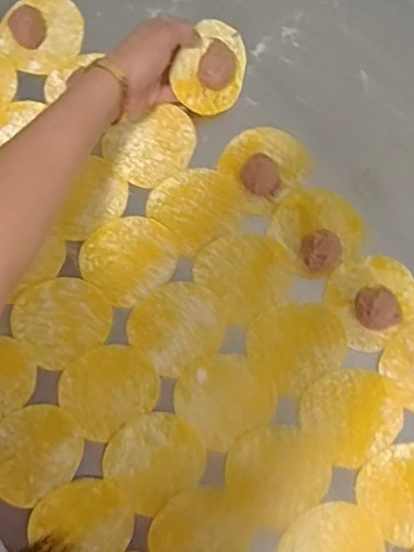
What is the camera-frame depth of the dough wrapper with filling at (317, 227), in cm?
54.7
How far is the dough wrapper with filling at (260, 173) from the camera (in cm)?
56.5
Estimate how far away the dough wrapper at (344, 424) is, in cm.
52.6
